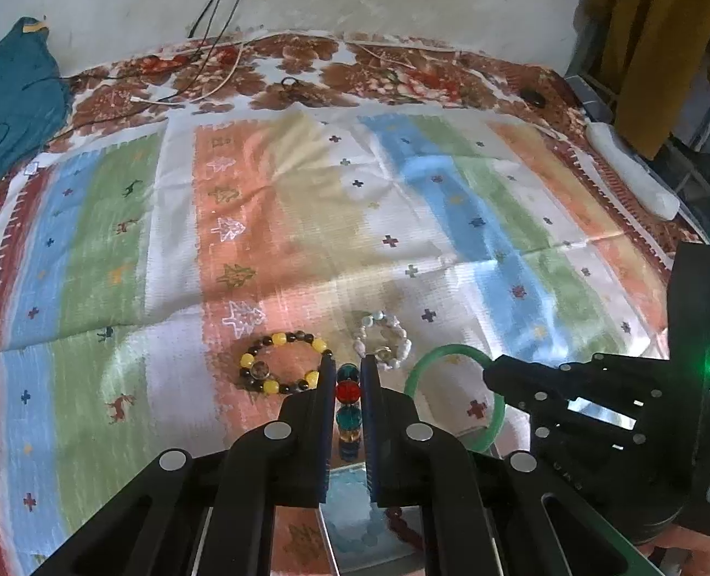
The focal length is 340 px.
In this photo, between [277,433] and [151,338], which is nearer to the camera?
[277,433]

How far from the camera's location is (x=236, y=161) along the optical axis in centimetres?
46.0

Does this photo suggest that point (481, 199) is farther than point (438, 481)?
Yes

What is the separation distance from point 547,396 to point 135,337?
33.7cm

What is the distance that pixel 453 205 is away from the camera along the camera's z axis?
0.482 m

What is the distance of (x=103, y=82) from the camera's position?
0.532 m

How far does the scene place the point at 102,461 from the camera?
20.7 centimetres

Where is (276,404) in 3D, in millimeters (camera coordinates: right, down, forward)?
(-70, 105, 284)

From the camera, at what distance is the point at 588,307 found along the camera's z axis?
42.0cm

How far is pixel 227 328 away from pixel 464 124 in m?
0.670

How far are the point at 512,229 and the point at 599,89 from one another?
1030 millimetres

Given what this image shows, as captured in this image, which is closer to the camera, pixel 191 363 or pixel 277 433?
pixel 277 433

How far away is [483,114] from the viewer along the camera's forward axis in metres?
0.742

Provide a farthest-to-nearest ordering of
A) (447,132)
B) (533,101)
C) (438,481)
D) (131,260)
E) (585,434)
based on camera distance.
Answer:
(533,101), (447,132), (131,260), (585,434), (438,481)

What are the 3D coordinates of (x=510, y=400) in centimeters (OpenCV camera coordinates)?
(9.1, 6.6, 17.5)

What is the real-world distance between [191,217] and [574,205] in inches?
27.87

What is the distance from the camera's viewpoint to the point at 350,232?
41.3 centimetres

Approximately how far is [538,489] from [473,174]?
582mm

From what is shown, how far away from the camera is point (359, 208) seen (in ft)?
1.439

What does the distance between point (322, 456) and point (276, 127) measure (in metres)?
0.573

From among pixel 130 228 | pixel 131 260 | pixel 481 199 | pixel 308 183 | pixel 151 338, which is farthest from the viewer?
pixel 481 199

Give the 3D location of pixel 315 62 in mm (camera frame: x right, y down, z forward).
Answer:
(-94, -553, 690)

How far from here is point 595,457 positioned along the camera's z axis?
0.106 m
